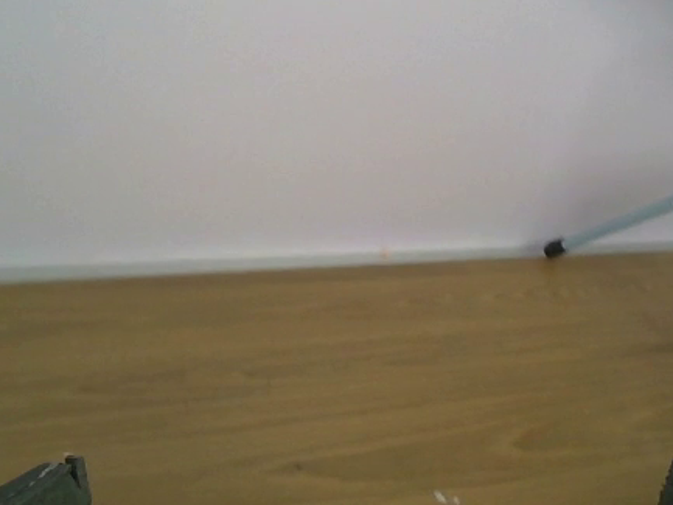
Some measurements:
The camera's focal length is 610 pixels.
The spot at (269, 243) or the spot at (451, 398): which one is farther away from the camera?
spot at (269, 243)
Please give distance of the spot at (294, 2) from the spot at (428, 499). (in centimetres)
38.0
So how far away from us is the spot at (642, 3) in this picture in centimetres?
54.0
